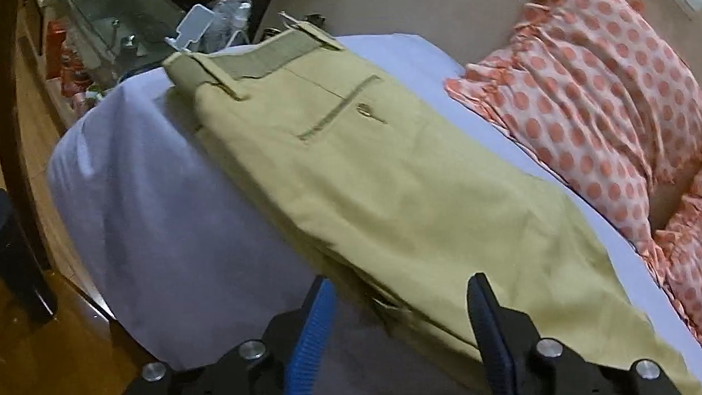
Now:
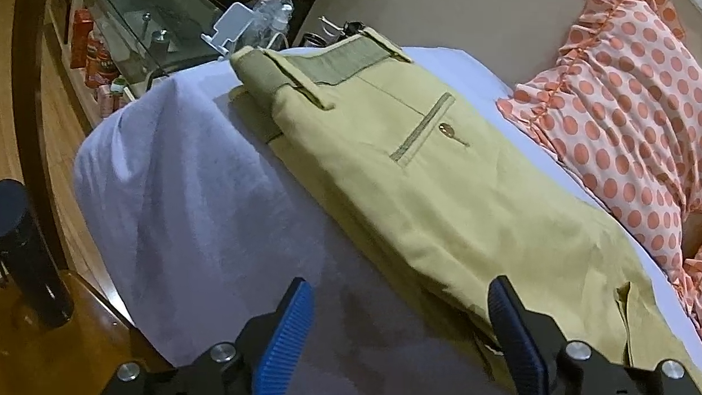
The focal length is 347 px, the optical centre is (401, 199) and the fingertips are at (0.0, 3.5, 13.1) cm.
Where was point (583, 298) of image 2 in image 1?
[514, 264]
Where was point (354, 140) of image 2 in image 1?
[263, 124]
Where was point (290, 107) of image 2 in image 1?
[206, 102]
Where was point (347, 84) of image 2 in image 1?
[272, 76]
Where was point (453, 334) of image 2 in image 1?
[355, 298]
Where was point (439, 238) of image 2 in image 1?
[331, 204]
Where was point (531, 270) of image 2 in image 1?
[441, 236]
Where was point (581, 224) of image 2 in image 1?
[510, 192]
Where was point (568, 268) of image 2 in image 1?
[491, 234]
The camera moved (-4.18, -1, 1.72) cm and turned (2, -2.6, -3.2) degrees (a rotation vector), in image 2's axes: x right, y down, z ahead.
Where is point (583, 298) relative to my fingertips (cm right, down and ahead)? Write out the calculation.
Match in image 1: (514, 264)
Lens distortion: too large to triangulate
Depth ≈ 20.9 cm
Right of the camera ≈ 12.7 cm
Down from the camera ≈ 6.9 cm
Offset = (right, down, depth) − fingertips = (12.7, 6.9, 20.9) − (0.0, 3.5, 13.1) = (12.7, 3.4, 7.8) cm
If I closed now, would that point be between the fingertips? no
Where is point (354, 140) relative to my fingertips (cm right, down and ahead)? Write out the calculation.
Match in image 1: (263, 124)
Lens distortion: too large to triangulate
Depth ≈ 15.6 cm
Right of the camera = (x − centre x) × depth / focal length = (354 − 401) × 15.6 / 347 = -2.1 cm
Down from the camera = (y − centre y) × depth / focal length = (140 − 199) × 15.6 / 347 = -2.7 cm
Offset = (right, down, depth) − fingertips = (-2.1, -2.7, 15.6) − (0.0, 3.5, 13.1) = (-2.1, -6.2, 2.5) cm
If I closed now, would that point be between the fingertips? no
